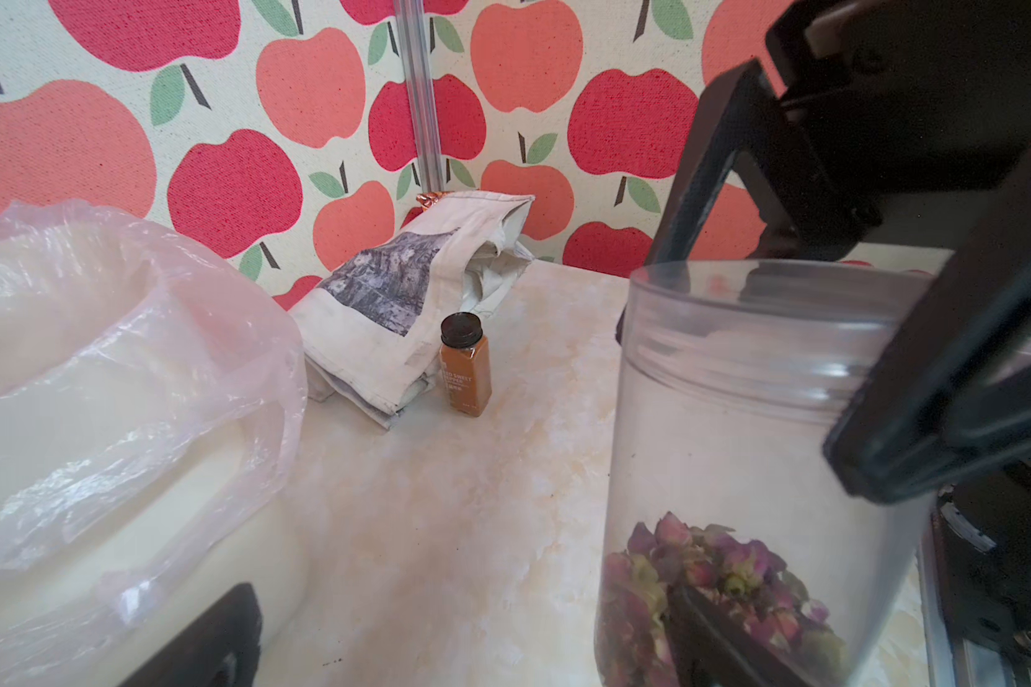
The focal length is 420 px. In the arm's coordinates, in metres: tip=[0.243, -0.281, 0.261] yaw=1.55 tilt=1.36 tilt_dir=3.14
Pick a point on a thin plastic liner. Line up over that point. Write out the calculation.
Thin plastic liner: pixel (52, 380)
Going straight down, the gripper lands: below the image
Error right in the image ~ -0.149 m
Error up in the image ~ 0.072 m
Image right, in the arm's axes = (cos(yaw), sin(yaw)) = (cos(1.55), sin(1.55)) = (0.021, 1.000)
Image up, in the arm's axes = (-sin(yaw), cos(yaw)) = (-1.000, 0.021)
Move = error right * image right + error up * image up = -0.149 * (0.021, 1.000) + 0.072 * (-1.000, 0.021) = (-0.075, -0.147) m
New position = tip + move = (0.243, -0.281) + (-0.075, -0.147) = (0.168, -0.428) m
Distance to move = sqrt((-0.075)**2 + (-0.147)**2) = 0.165 m
Lined up to begin with (within 0.02 m)? 0.165 >= 0.02, so no
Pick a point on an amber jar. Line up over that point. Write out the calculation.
Amber jar: pixel (465, 344)
Going straight down, the gripper lands: below the image
Error right in the image ~ -0.012 m
Error up in the image ~ 0.290 m
Image right, in the arm's axes = (cos(yaw), sin(yaw)) = (cos(1.55), sin(1.55)) = (0.021, 1.000)
Image up, in the arm's axes = (-sin(yaw), cos(yaw)) = (-1.000, 0.021)
Move = error right * image right + error up * image up = -0.012 * (0.021, 1.000) + 0.290 * (-1.000, 0.021) = (-0.290, -0.006) m
New position = tip + move = (0.243, -0.281) + (-0.290, -0.006) = (-0.047, -0.287) m
Distance to move = sqrt((-0.290)**2 + (-0.006)**2) = 0.290 m
Lined up to begin with (within 0.02 m)? 0.290 >= 0.02, so no
